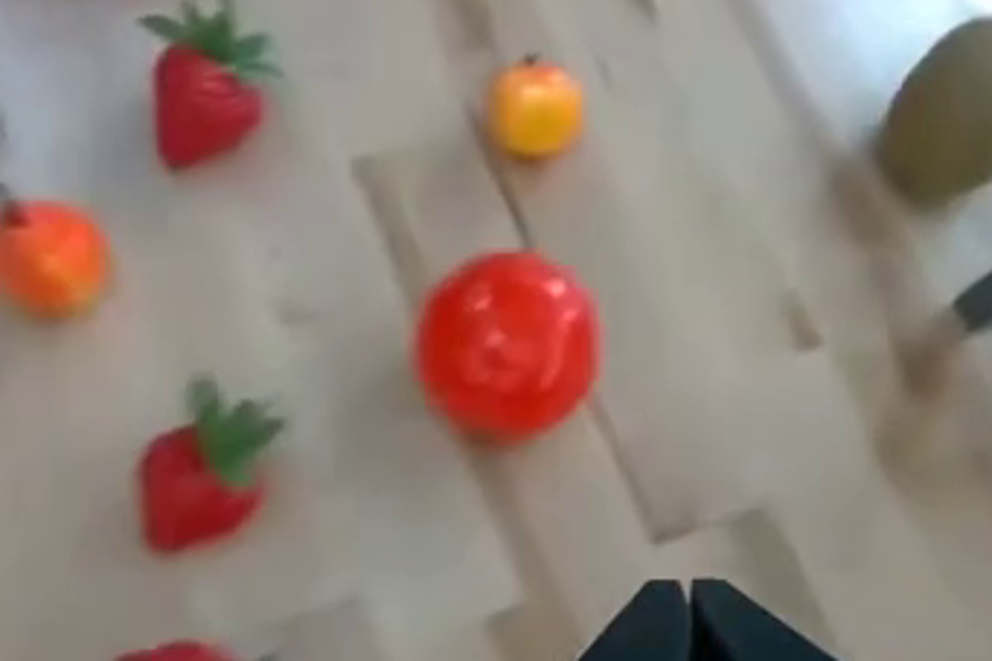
From the camera's view, to reach the red ball, which way must the red strawberry at pixel 199,479 travel horizontally?
Right.
Does the red ball have a width below 2 centimetres? True or false?
False.
Judging by the image, which way, down or up, should the brown kiwi go to reach the red strawberry at pixel 199,479?
Down.
In the camera image, is the red ball up or down from the red strawberry at pixel 199,479?
Up.
